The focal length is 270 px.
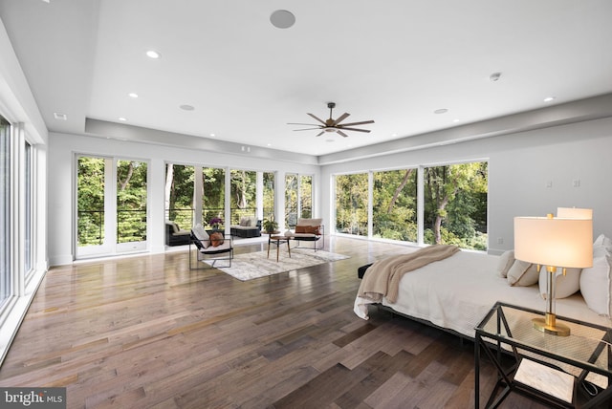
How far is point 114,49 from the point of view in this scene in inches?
114

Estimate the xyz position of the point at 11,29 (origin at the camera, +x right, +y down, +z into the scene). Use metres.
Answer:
(-2.41, -1.44, 2.21)

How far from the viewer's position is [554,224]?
1.47 metres

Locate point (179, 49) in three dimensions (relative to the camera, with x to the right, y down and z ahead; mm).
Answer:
(-1379, -1691, 2939)

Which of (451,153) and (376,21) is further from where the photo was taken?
(451,153)

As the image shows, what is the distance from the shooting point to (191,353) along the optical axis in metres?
2.25

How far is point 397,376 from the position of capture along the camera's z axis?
76.5 inches

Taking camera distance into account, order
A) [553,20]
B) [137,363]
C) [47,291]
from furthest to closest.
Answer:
[47,291] → [553,20] → [137,363]

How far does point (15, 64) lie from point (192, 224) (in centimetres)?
499

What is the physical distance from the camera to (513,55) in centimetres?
309

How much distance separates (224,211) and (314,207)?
3.68 m

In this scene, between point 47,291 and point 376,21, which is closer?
point 376,21

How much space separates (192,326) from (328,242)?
5858 millimetres

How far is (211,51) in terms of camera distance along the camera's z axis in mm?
2982

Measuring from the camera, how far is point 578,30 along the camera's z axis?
2.61 m

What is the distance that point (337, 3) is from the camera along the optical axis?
2252 mm

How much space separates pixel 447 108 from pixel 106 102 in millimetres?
5865

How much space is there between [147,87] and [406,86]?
12.3 ft

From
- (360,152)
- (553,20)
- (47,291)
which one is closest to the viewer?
(553,20)

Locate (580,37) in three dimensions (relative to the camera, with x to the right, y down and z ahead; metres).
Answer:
(2.78, -1.69, 2.73)

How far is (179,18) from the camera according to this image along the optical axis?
2.43m

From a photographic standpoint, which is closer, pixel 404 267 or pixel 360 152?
pixel 404 267

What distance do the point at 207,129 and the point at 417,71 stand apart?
466cm
